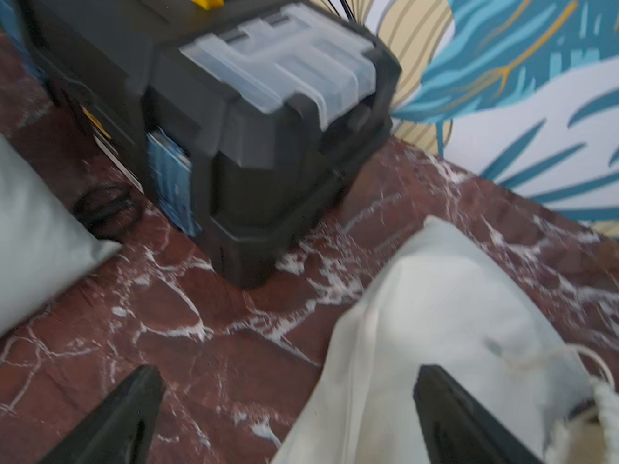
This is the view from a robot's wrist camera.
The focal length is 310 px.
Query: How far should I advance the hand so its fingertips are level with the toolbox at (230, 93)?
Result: About 0.134 m
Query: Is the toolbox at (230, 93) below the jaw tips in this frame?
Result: No
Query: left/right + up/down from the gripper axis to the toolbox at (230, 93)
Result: Left 0.036 m; up 0.058 m
